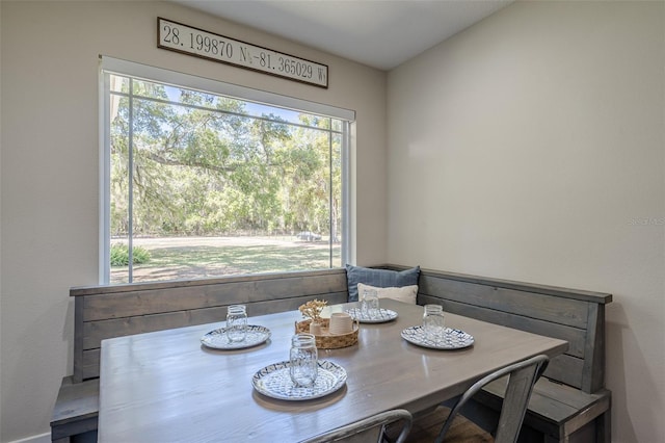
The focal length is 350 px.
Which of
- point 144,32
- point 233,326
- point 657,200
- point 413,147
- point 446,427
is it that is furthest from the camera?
point 413,147

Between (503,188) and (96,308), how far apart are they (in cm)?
253

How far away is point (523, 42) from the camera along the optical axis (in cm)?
219

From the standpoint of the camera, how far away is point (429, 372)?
3.64ft

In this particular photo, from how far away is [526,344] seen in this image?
1361mm

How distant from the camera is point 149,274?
2.22m

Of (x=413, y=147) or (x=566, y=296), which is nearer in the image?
(x=566, y=296)

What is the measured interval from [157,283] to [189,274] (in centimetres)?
29

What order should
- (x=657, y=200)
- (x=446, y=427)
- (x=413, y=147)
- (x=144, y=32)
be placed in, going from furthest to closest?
(x=413, y=147) → (x=144, y=32) → (x=657, y=200) → (x=446, y=427)

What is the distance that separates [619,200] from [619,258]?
29 centimetres

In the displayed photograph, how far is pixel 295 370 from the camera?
101 cm

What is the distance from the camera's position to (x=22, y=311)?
185 cm

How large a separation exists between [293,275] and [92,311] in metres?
1.21

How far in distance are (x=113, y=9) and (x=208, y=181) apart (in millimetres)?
1117

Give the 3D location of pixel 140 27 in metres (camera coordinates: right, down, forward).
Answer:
(-1.17, -1.18, 2.14)

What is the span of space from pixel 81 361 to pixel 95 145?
1187 millimetres

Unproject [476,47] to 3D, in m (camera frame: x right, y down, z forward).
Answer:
(1.00, -1.21, 2.45)

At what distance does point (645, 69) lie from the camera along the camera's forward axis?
1.69 m

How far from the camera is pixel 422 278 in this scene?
2.66m

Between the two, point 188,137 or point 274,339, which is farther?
point 188,137

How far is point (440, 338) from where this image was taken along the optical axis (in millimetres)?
1394

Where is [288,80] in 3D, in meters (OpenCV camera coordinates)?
(-0.34, -1.08, 2.69)
